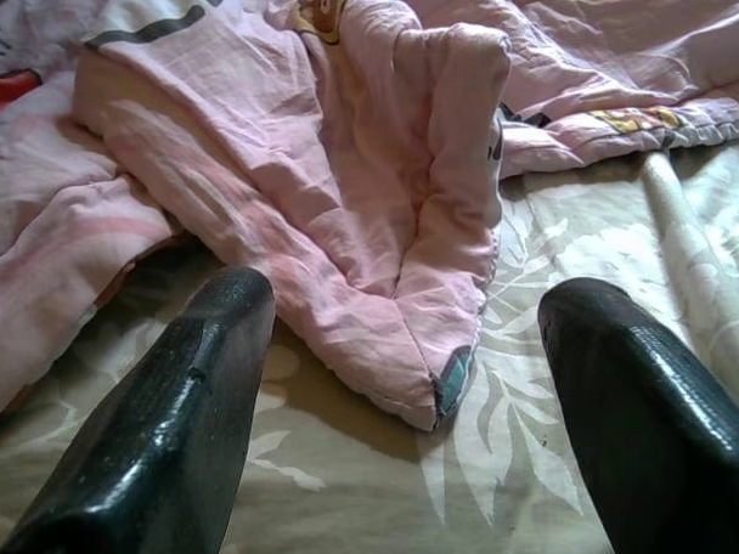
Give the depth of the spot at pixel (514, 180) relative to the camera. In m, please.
Roughly 0.378 meters from the viewpoint.

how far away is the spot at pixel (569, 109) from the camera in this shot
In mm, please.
That's 405 millimeters.

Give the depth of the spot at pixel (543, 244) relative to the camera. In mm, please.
I'd estimate 331 millimeters.

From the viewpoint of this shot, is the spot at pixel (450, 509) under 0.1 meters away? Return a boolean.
False

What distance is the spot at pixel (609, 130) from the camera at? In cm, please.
The spot at pixel (609, 130) sits about 38.5 centimeters away.

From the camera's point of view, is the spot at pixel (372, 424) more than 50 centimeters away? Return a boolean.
False

